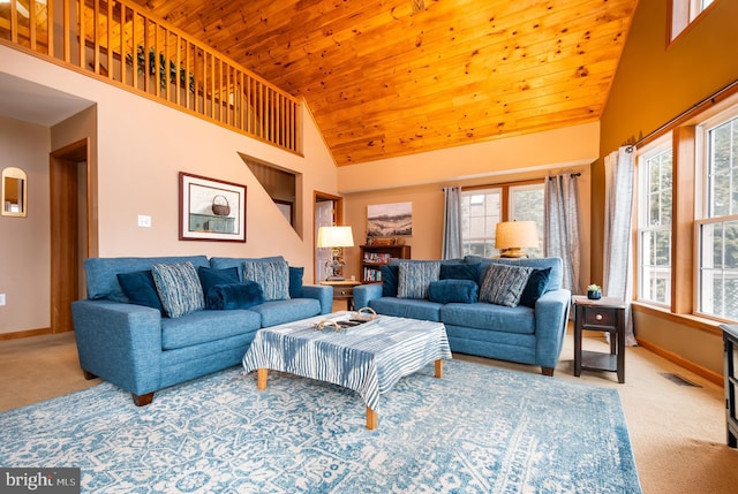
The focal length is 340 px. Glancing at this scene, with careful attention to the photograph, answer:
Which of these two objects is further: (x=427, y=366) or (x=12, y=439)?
(x=427, y=366)

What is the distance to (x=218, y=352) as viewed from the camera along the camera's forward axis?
258 centimetres

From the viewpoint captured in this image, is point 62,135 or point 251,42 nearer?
point 62,135

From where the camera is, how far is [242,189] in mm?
4434

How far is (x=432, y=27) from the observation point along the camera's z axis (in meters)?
3.90

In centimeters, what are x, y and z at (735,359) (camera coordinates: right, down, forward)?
(175, 54, 164)

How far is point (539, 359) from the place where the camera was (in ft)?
8.61

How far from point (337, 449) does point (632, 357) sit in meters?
2.91

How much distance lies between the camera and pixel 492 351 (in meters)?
2.85

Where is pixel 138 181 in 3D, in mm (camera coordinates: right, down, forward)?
(-2280, -651, 3400)

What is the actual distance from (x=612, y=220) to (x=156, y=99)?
16.3ft

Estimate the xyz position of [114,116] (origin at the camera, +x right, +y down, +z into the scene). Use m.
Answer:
(-2.38, -1.22, 3.21)

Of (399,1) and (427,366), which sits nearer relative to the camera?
(427,366)

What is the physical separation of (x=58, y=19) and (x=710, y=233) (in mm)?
6632

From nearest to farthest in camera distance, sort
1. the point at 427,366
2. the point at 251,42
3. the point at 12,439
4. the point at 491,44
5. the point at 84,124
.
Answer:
the point at 12,439, the point at 427,366, the point at 84,124, the point at 491,44, the point at 251,42

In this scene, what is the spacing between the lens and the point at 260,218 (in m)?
4.70

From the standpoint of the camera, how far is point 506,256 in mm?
3980

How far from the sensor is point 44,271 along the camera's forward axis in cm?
383

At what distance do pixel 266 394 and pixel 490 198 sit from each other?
4.26 metres

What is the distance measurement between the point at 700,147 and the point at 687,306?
1.32 meters

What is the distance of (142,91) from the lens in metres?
3.42

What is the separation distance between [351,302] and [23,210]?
3746mm

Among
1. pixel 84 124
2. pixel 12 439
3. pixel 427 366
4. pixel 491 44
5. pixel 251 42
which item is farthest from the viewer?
pixel 251 42
